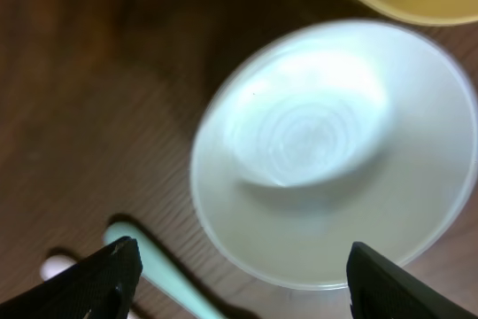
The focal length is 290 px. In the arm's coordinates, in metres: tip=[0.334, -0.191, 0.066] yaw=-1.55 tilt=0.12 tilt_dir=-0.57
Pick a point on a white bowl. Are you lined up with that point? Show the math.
White bowl: pixel (337, 154)
Spot straight below the gripper: (232, 185)
Error right in the picture ≈ 0.060 m
Error up in the picture ≈ 0.013 m
Picture right, in the arm's axes = (cos(yaw), sin(yaw)) = (cos(-1.55), sin(-1.55)) = (0.021, -1.000)
Picture up, in the arm's axes = (-sin(yaw), cos(yaw)) = (1.000, 0.021)
Move = error right * picture right + error up * picture up = 0.060 * (0.021, -1.000) + 0.013 * (1.000, 0.021) = (0.014, -0.060) m
Goal = tip + move = (0.334, -0.191) + (0.014, -0.060) = (0.348, -0.251) m
Length of the move = sqrt(0.014^2 + (-0.060)^2) = 0.062 m
Lined up (within 0.02 m)? 0.062 >= 0.02, so no
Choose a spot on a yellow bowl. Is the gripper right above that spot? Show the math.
Yellow bowl: pixel (475, 12)
Spot straight below the gripper: (232, 185)
Error right in the picture ≈ 0.088 m
Error up in the picture ≈ 0.080 m
Picture right, in the arm's axes = (cos(yaw), sin(yaw)) = (cos(-1.55), sin(-1.55)) = (0.021, -1.000)
Picture up, in the arm's axes = (-sin(yaw), cos(yaw)) = (1.000, 0.021)
Move = error right * picture right + error up * picture up = 0.088 * (0.021, -1.000) + 0.080 * (1.000, 0.021) = (0.082, -0.086) m
Goal = tip + move = (0.334, -0.191) + (0.082, -0.086) = (0.416, -0.277) m
Length of the move = sqrt(0.082^2 + (-0.086)^2) = 0.119 m
Lined up (within 0.02 m)? 0.119 >= 0.02, so no
